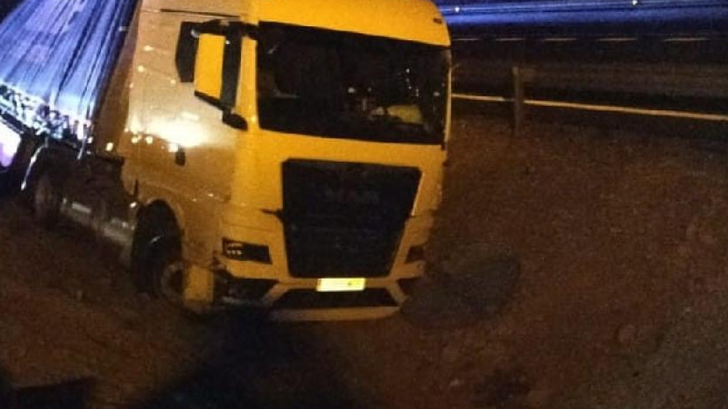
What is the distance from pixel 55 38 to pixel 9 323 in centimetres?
438

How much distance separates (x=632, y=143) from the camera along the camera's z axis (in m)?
9.79

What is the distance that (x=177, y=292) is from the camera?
8.08m

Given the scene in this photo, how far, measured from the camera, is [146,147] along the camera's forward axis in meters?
8.48

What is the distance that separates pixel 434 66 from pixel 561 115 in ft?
9.77

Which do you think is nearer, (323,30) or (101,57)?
(323,30)

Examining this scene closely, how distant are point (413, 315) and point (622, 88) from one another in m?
3.02

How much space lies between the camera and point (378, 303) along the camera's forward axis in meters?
8.24

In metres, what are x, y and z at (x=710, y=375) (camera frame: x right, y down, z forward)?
(2.28, 1.13, 7.10)

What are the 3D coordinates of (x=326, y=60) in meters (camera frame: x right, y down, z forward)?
(-0.29, -1.08, 7.75)

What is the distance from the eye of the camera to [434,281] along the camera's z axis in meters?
9.48

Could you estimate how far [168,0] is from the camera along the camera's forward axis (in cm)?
865

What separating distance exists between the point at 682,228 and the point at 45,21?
7.76 m

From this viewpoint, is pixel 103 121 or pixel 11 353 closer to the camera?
pixel 11 353

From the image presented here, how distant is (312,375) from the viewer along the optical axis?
27.6 ft

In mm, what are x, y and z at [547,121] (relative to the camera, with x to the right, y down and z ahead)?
(1869, -858, 10885)

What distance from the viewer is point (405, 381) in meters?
8.34

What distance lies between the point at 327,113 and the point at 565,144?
136 inches

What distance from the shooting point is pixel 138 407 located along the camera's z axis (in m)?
7.55

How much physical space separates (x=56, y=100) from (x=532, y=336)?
5310 mm

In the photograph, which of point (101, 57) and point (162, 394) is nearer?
point (162, 394)
